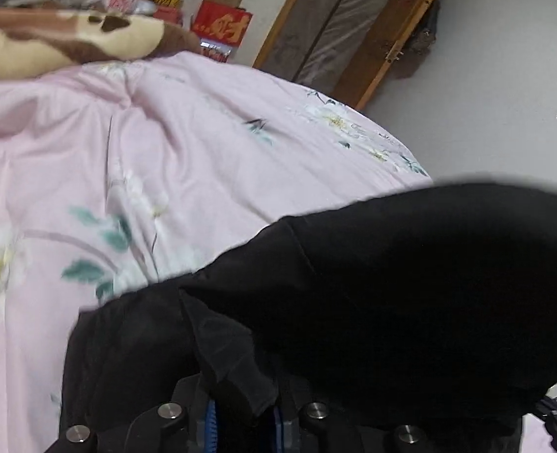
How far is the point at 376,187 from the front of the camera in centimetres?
60.4

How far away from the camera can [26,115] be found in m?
0.281

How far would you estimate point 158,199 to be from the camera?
30.3 centimetres

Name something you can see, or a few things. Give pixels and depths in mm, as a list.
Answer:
- pink floral bedsheet (16, 205): 218 mm
- wooden-framed door (351, 23): 2315 mm

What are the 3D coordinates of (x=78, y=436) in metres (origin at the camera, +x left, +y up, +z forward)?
(0.051, -0.052, 0.051)

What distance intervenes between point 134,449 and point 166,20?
233.7 cm

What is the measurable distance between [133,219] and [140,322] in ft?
0.499

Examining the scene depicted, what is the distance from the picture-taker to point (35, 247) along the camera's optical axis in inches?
7.10

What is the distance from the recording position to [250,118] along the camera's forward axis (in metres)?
0.577

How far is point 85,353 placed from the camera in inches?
5.06

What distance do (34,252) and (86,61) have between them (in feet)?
1.737

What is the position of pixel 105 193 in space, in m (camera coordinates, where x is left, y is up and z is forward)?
(0.175, 0.040, 0.275)

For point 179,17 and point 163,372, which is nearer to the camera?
point 163,372

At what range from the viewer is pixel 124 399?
114 mm

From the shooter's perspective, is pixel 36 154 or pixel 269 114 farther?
pixel 269 114

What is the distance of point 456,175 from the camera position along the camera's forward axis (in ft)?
4.830

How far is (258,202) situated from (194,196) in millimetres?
82

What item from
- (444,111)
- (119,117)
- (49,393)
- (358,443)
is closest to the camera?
(358,443)
